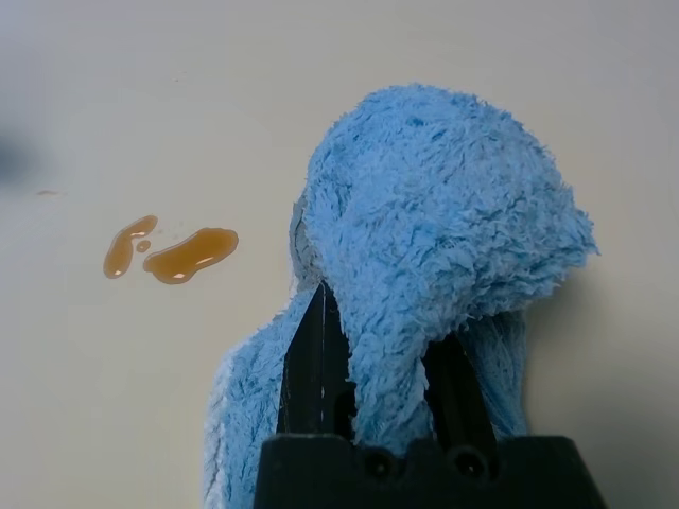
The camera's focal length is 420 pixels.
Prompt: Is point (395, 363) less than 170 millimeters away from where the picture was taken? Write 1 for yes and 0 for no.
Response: 1

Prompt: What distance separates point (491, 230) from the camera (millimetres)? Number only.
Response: 85

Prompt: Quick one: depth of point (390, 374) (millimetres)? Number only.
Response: 80

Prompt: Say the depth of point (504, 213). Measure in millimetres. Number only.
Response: 85

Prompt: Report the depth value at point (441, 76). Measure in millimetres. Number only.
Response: 175

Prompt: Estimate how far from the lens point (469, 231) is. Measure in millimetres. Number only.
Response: 85

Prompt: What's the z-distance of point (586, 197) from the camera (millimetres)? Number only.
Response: 134

